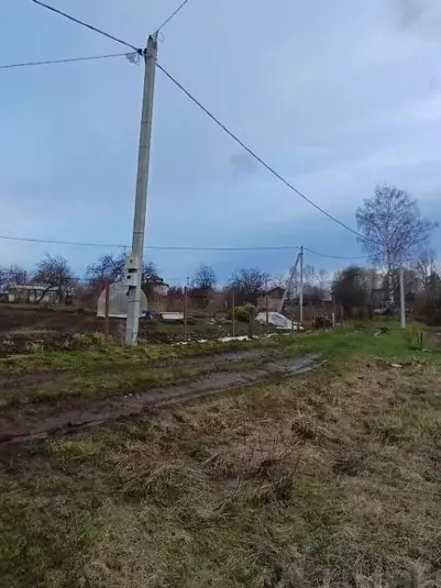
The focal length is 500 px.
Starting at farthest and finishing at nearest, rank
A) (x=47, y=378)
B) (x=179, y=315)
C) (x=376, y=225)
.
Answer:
(x=376, y=225)
(x=179, y=315)
(x=47, y=378)

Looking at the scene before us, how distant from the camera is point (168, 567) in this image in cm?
266

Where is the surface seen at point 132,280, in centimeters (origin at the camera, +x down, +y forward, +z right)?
(-28, 1051, -187)

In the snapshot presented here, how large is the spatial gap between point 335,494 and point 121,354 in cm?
618

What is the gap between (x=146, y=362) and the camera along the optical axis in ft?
29.3

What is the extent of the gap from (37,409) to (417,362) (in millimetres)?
10695

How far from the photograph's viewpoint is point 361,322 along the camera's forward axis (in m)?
39.9

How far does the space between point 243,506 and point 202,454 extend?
40.5 inches

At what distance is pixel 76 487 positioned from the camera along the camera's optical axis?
11.3 feet

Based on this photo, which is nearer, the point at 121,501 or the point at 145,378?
the point at 121,501

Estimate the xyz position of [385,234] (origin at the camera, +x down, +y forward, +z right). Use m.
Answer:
(-4.58, 38.59, 12.73)

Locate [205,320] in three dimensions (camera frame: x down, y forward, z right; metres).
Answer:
(1.40, 26.36, -0.83)

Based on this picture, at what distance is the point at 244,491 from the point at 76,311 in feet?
86.1

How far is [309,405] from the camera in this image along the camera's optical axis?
6.84 meters

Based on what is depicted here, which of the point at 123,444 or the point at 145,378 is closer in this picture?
the point at 123,444

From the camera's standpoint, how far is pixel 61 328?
17.1 metres

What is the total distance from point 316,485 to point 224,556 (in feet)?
4.51

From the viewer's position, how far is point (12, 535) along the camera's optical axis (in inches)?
108

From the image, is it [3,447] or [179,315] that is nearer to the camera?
[3,447]

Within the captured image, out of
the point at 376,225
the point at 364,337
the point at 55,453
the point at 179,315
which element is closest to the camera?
the point at 55,453

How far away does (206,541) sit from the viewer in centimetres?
300

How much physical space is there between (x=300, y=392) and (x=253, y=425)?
2163 mm

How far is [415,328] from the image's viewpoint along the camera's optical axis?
88.1 feet
